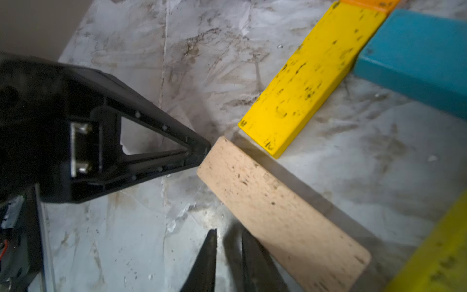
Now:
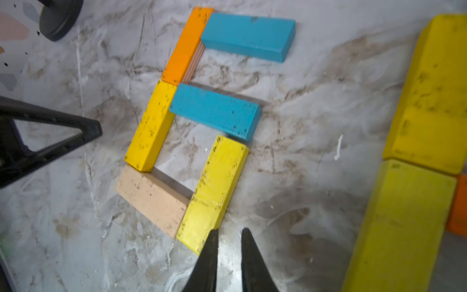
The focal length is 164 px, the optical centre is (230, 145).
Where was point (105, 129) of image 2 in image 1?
[197, 73]
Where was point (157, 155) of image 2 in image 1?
[295, 136]
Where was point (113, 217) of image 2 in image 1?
[191, 208]
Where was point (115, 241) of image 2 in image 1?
[189, 246]
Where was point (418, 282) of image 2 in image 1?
out of view
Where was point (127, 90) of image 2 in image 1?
[243, 22]
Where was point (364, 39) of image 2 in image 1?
out of view
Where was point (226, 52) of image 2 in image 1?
out of view
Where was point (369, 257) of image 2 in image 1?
out of view
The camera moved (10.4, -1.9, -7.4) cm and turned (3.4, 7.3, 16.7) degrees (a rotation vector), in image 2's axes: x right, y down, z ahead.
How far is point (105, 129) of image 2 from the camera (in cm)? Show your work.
Same point in image 1: (197, 73)
Lens distortion: small, but non-square pixels can throw off triangulation
Depth ≈ 22.0 cm
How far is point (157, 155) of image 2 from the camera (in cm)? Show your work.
Same point in image 1: (295, 136)
Lens distortion: small
Without the rotation = (295, 136) rotated by (-3.4, -7.3, -16.7) degrees = (268, 131)
Parallax in x = 268 - 157 = 111 px
Pixels from centre = 268 - 230 = 38 px
Depth = (focal length * move right - pixels from centre * move ahead) / parallax = (164 * 10.4 - 38 * (-7.4)) / 111 = (1705.6 - (-281.2)) / 111 = 1986.8 / 111 = 17.9 cm
